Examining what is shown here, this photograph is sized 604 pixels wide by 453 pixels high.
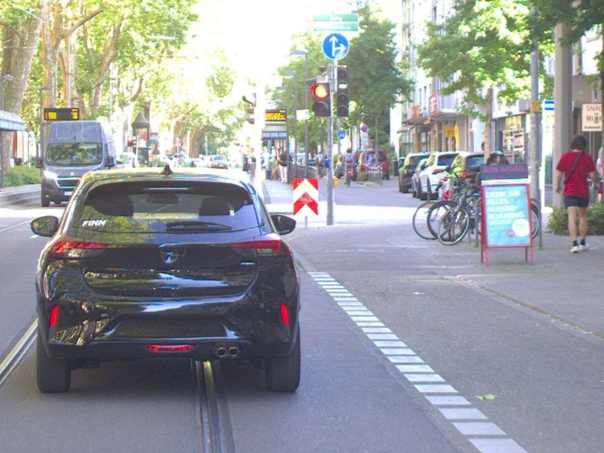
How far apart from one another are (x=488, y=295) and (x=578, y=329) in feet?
15.0

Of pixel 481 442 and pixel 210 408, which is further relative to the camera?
pixel 210 408

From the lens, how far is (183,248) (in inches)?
509

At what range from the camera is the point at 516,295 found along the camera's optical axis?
24021 millimetres

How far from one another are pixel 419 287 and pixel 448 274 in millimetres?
2469

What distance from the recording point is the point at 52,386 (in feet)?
43.1

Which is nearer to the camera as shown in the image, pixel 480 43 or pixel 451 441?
pixel 451 441

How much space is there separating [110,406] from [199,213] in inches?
51.0

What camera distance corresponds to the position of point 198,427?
39.9 ft

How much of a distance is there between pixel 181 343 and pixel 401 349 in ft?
15.7

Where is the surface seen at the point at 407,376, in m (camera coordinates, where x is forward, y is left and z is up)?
(15.07, -0.75, -1.05)

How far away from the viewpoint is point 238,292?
12.8 metres

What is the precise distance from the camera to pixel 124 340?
1261 centimetres

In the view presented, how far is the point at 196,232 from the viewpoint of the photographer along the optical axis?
1296cm

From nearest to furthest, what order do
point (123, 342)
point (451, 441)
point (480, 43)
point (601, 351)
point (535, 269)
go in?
1. point (451, 441)
2. point (123, 342)
3. point (601, 351)
4. point (535, 269)
5. point (480, 43)

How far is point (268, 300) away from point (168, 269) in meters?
0.64

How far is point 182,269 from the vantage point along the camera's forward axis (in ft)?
42.4

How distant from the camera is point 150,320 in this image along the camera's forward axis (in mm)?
12756

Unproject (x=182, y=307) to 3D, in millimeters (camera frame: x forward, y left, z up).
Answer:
(12813, 721, -482)

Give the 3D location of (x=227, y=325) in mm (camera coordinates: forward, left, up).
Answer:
(12787, 444, -594)

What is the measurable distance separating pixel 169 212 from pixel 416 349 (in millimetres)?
4616

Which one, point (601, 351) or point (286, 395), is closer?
point (286, 395)

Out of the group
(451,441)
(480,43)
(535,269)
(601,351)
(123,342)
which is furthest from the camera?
(480,43)
